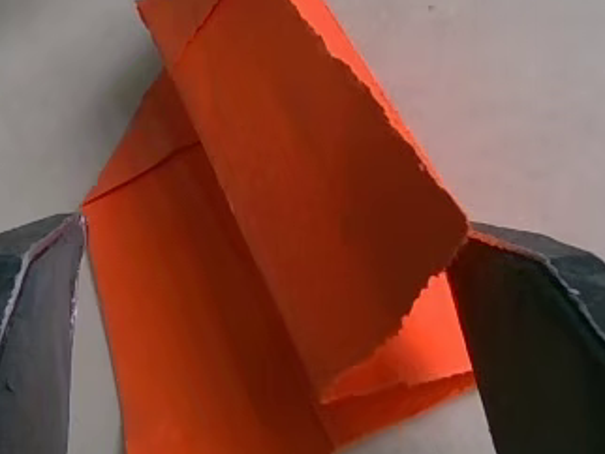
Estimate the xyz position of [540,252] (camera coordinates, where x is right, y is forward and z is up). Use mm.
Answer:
(26, 84, -3)

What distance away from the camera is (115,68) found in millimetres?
196

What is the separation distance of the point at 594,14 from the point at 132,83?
0.11 m

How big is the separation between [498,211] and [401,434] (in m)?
0.04

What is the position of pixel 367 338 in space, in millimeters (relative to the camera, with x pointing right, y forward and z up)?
(9, 109, -16)

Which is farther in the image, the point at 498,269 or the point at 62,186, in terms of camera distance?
the point at 62,186

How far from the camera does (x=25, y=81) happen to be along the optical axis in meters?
0.21

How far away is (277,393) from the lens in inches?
5.29

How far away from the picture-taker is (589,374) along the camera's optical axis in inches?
2.84

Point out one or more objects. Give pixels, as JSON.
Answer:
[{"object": "folded paper airplane", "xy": [267, 269]}]

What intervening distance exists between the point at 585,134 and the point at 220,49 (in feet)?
0.23

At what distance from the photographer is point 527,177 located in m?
0.14

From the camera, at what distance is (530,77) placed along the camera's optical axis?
0.14m

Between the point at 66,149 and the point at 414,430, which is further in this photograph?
the point at 66,149

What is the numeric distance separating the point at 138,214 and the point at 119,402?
0.144 feet

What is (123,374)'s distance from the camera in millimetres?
147

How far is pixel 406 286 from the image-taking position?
0.10 meters

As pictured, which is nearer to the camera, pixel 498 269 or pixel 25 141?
pixel 498 269
